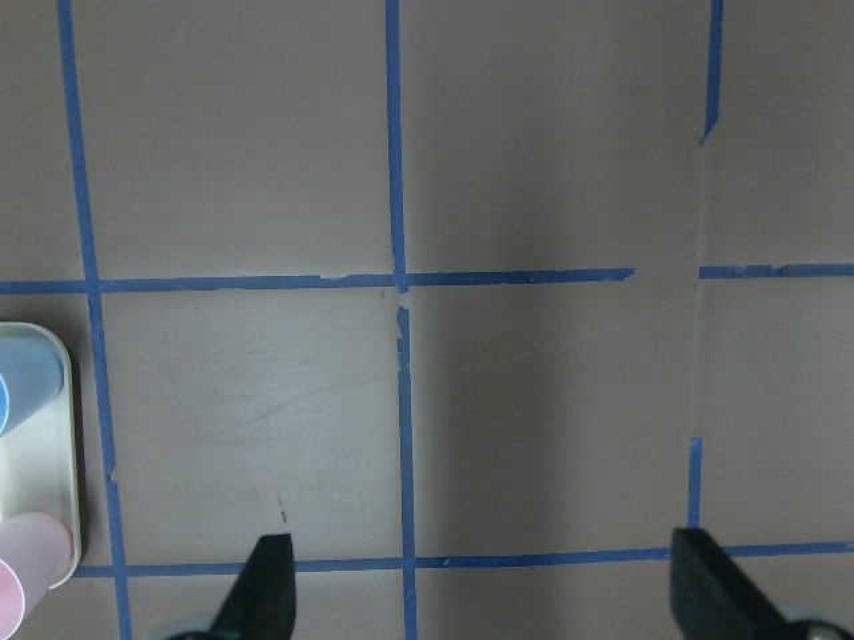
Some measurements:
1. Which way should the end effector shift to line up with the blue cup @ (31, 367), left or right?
Left.
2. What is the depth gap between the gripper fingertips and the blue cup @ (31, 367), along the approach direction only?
About 11.2 inches.
